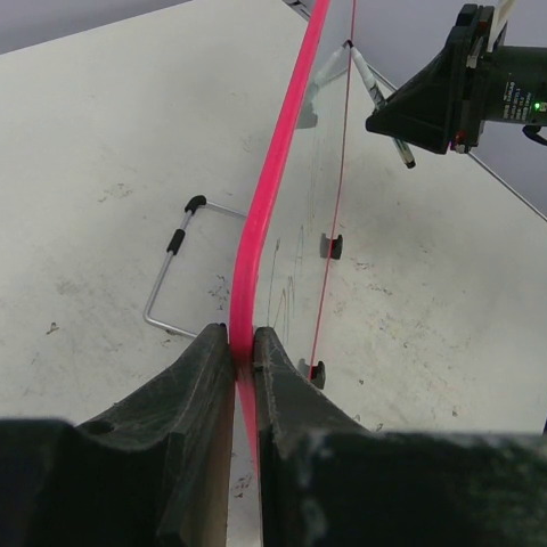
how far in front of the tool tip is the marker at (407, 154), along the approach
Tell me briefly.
32.3 cm or so.
